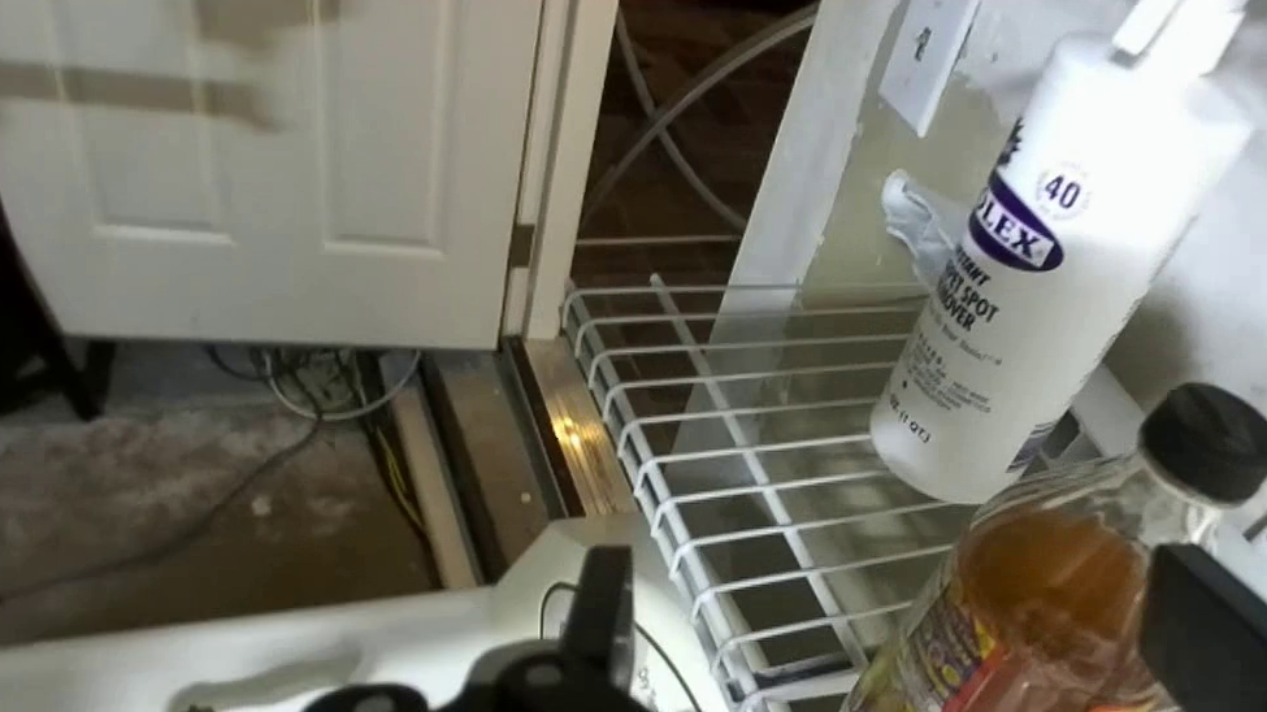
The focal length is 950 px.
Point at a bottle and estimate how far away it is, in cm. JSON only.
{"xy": [1128, 135], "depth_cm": 33.6}
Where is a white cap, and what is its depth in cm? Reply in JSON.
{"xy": [1180, 25], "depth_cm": 32.4}
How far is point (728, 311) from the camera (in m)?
1.01
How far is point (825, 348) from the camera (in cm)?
84.8
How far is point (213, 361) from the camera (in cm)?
191.3
